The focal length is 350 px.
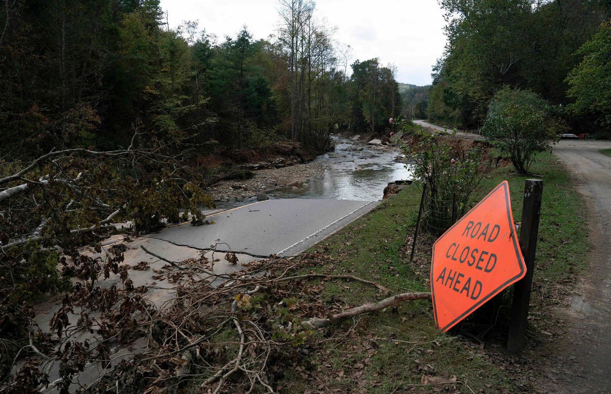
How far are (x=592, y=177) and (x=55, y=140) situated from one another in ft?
74.0

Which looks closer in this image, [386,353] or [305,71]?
[386,353]

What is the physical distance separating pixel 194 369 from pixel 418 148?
19.4 feet

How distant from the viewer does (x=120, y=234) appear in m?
7.91

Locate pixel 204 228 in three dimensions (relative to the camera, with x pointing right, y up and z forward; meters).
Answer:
(-2.47, -0.78, 8.54)

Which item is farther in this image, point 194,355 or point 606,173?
point 606,173

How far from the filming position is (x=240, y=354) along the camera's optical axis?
3219mm

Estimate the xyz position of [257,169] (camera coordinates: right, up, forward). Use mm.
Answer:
(-3603, 2048, 26391)

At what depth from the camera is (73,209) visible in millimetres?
6043

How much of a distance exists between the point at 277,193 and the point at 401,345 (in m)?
14.7

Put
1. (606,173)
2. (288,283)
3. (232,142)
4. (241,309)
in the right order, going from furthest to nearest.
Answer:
(232,142) > (606,173) > (288,283) > (241,309)

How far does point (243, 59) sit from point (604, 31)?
24.2 meters

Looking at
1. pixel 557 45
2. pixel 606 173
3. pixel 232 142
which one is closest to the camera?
pixel 606 173

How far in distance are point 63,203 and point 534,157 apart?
1756 cm

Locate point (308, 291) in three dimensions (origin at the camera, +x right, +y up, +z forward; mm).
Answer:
(46, -1268, 4660)

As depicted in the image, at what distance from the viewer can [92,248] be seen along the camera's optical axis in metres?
7.00

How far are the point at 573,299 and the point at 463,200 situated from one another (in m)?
2.62

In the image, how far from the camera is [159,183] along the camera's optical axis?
794 centimetres

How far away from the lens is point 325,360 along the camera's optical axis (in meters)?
3.33

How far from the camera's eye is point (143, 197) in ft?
23.4

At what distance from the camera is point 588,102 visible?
19.9m

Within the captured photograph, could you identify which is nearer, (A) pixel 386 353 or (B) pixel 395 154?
(A) pixel 386 353

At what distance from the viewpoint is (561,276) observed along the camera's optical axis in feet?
16.4
